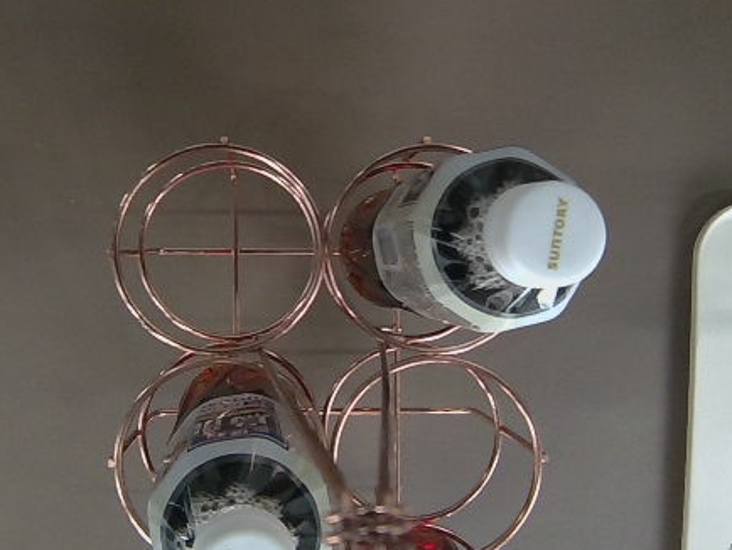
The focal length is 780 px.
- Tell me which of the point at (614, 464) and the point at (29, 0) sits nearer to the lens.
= point at (29, 0)
